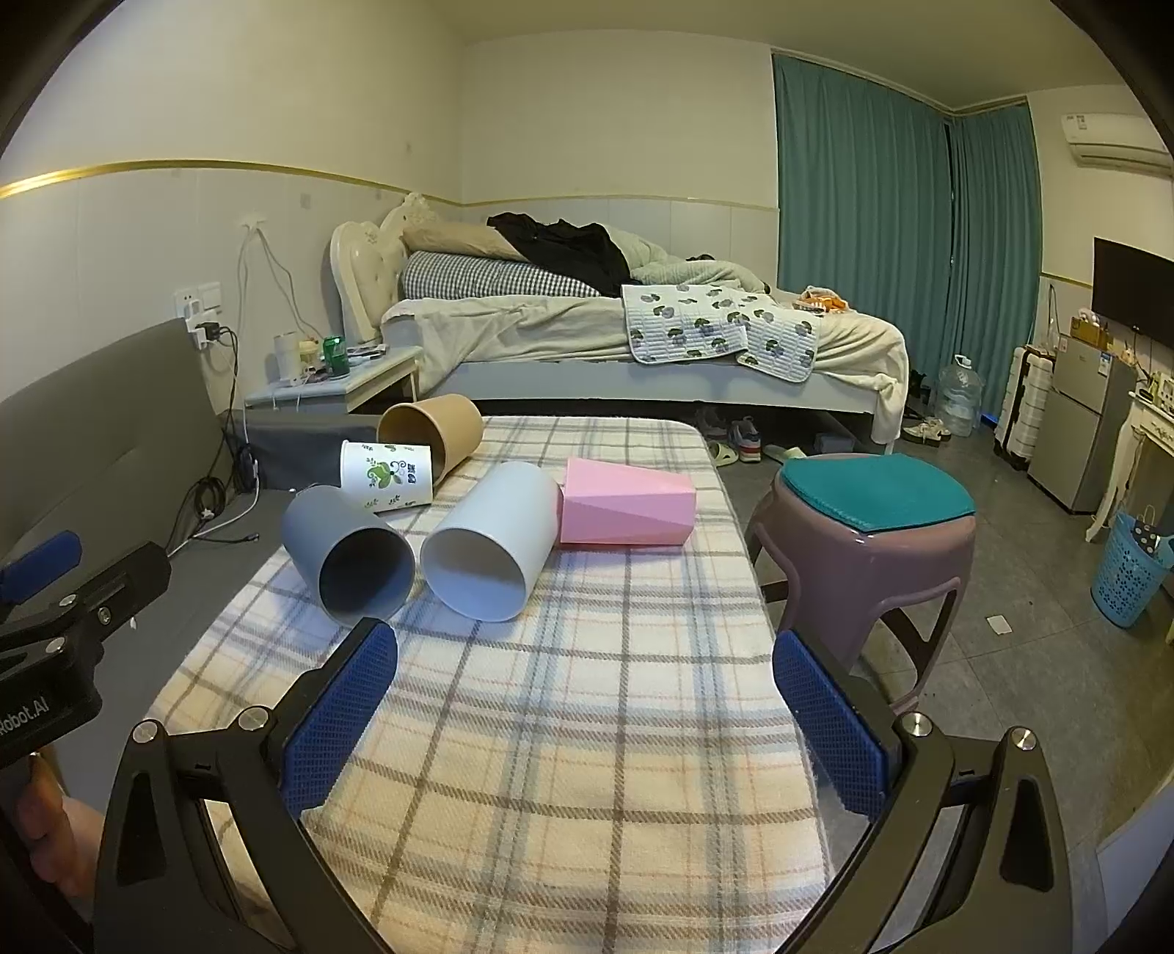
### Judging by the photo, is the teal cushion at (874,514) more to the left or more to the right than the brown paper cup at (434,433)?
right

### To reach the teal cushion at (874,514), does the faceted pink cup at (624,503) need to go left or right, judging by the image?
right

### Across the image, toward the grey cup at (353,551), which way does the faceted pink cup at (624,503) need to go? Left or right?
left

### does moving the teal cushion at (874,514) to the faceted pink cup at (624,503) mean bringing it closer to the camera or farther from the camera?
closer

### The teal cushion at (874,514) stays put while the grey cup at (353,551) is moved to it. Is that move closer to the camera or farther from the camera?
farther

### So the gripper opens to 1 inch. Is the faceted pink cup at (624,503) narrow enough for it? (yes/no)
No.

